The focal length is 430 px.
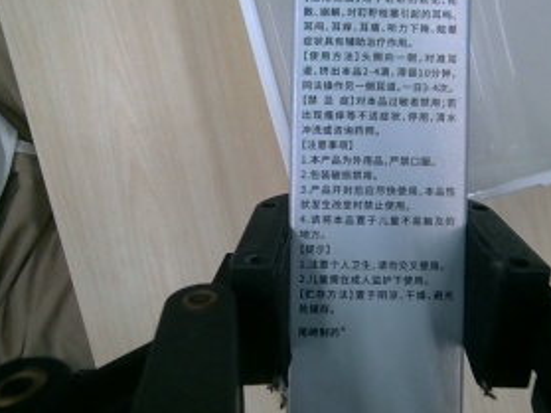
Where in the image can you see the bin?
(544,68)

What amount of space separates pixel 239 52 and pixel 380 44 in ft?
0.900

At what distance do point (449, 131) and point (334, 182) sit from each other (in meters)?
0.025

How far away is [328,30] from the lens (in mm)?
85

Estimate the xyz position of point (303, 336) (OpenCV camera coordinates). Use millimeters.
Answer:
(6, 26, 86)

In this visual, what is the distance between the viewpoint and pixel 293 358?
86 millimetres

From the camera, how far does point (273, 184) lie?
34.5 cm

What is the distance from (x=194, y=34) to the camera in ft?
1.114

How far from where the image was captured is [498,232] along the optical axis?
3.10 inches

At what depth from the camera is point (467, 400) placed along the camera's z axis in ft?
1.141

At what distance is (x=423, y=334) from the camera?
8.3 cm

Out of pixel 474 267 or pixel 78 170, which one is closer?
pixel 474 267

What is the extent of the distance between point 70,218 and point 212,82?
0.153 meters

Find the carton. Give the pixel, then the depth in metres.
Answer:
(378, 137), 0.084 metres

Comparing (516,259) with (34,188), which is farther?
(34,188)

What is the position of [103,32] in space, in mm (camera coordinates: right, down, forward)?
(-131, -134, 343)

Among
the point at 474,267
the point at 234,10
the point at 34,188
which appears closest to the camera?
the point at 474,267

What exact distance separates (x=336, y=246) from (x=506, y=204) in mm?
309

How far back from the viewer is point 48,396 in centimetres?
5.7
